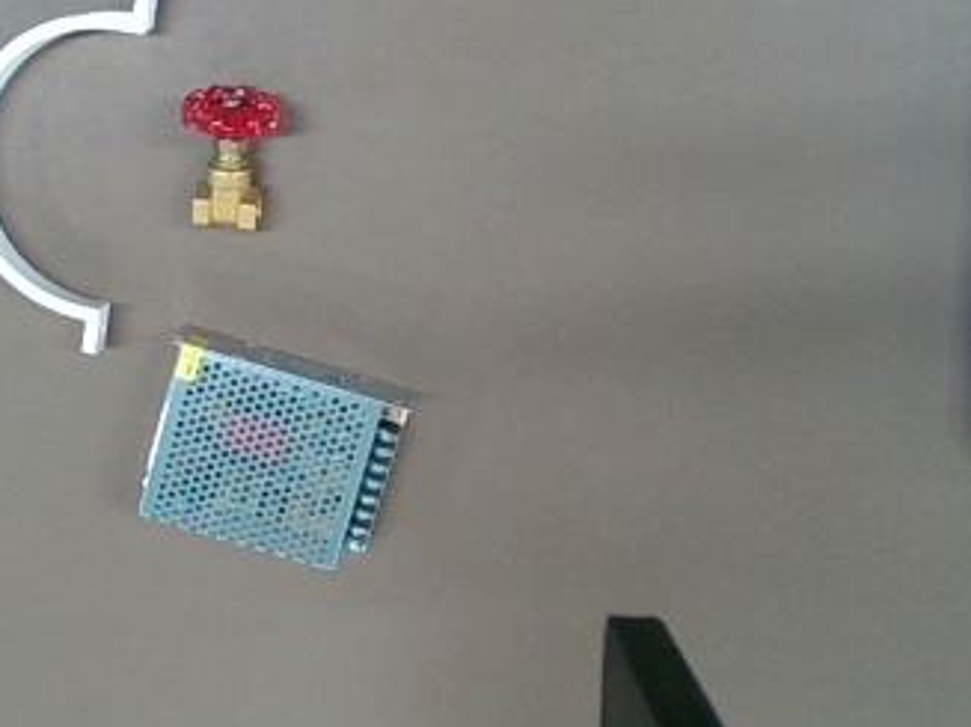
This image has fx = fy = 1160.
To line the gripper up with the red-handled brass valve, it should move four centimetres to the left and nine centimetres up.
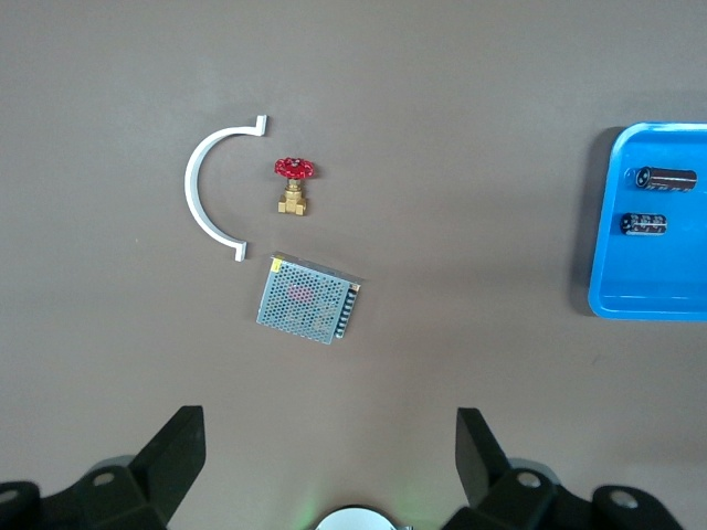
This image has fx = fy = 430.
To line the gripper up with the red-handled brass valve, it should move seven centimetres to the left and fifteen centimetres up.
